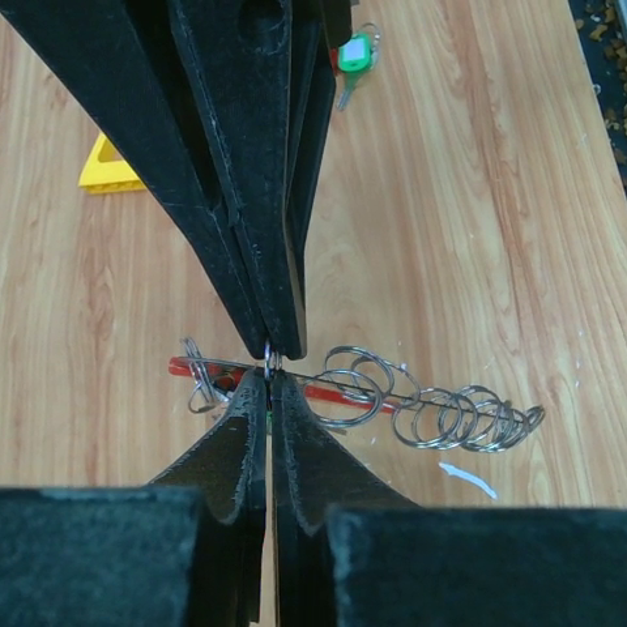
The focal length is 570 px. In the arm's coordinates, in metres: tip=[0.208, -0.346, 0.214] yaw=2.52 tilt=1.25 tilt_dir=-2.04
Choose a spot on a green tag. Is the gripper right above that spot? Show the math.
Green tag: pixel (357, 64)
Going straight down, the gripper lands at: (420, 454)
Offset right in the picture ≈ -0.021 m
Offset up in the picture ≈ 0.272 m
Picture right, in the arm's axes = (cos(yaw), sin(yaw)) = (cos(2.52), sin(2.52)) = (-0.813, 0.582)
Picture up, in the arm's axes = (-sin(yaw), cos(yaw)) = (-0.582, -0.813)
Move = offset right × picture right + offset up × picture up = -0.021 × (-0.813, 0.582) + 0.272 × (-0.582, -0.813) = (-0.141, -0.233) m
Goal = tip + move = (0.208, -0.346) + (-0.141, -0.233) = (0.067, -0.579) m
Distance to move = √((-0.141)² + (-0.233)²) = 0.272 m
Lined up (within 0.02 m)? 0.272 ≥ 0.02, so no
